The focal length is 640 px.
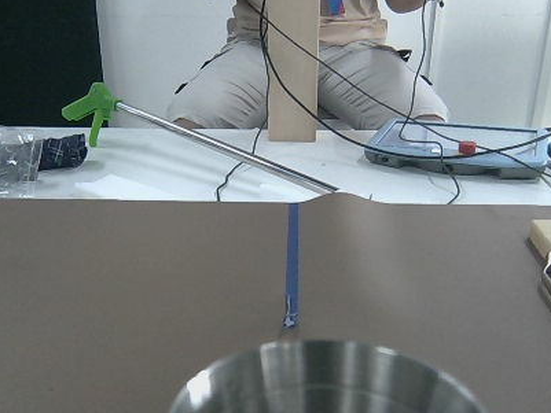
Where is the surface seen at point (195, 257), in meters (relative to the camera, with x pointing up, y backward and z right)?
(-0.044, -0.550, -0.069)

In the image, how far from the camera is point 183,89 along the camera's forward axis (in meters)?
1.455

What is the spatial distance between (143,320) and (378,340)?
0.548ft

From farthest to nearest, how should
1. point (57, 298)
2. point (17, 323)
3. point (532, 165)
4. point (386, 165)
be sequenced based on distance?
1. point (386, 165)
2. point (532, 165)
3. point (57, 298)
4. point (17, 323)

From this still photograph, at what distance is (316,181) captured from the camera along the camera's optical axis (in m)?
0.942

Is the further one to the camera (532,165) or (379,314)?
(532,165)

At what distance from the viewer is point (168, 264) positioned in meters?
0.539

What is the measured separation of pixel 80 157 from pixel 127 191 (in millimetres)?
203

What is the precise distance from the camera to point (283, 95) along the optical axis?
48.59 inches

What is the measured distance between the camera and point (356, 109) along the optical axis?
1526mm

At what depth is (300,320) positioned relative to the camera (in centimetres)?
45.5

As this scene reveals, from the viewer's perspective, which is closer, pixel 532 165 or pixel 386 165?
pixel 532 165

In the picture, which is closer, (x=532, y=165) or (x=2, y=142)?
(x=2, y=142)

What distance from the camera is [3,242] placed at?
22.88 inches

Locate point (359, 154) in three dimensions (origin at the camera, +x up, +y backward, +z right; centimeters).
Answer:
(9.5, -119.0, 15.4)

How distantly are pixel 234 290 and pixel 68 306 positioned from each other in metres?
0.126

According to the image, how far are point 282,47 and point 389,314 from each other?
83.9 cm

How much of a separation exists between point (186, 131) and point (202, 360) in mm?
719

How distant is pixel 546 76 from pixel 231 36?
1424 millimetres

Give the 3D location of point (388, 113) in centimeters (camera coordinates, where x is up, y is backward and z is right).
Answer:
(20.7, -144.9, 25.0)

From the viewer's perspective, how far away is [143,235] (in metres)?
0.594

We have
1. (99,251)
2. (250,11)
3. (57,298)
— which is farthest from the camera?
(250,11)

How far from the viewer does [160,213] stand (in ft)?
2.114
